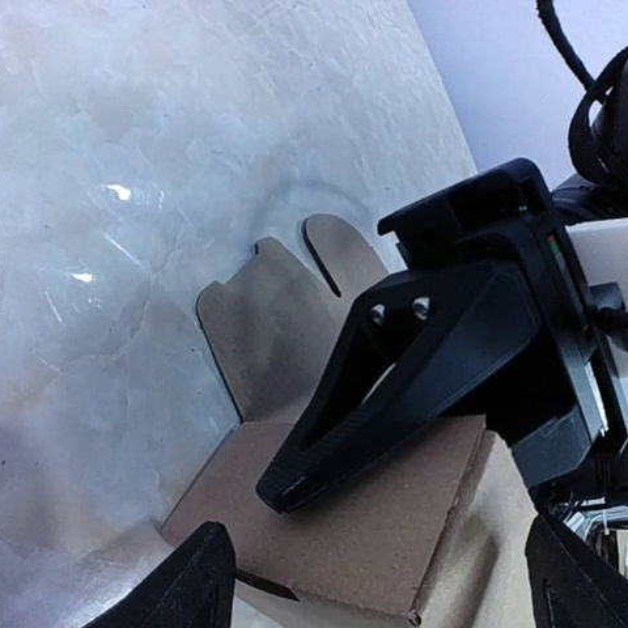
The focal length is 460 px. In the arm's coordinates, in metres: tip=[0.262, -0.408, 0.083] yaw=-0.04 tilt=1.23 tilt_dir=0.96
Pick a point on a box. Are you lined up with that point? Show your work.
Box: pixel (416, 543)
Where the gripper would land, going straight down: (378, 543)
Offset right in the picture ≈ -0.006 m (measured parallel to the ground, though from here the point appears right of the landing spot)
Offset up in the picture ≈ 0.000 m
Picture right, in the arm's axes = (cos(yaw), sin(yaw)) = (cos(-0.04), sin(-0.04)) = (0.999, -0.040)
Picture up, in the arm's axes = (-sin(yaw), cos(yaw)) = (0.040, 0.999)
Move = offset right · picture right + offset up · picture up = -0.006 · (0.999, -0.040) + 0.000 · (0.040, 0.999) = (-0.006, 0.000) m
Target = tip + move = (0.262, -0.408) + (-0.006, 0.000) = (0.256, -0.408) m
Distance to move = √((-0.006)² + 0.000²) = 0.006 m
Lined up (within 0.02 m)? 0.006 < 0.02, so yes
